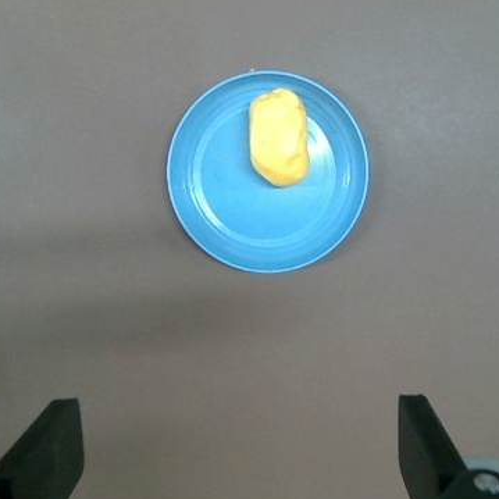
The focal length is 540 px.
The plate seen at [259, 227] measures 19.7 centimeters across.
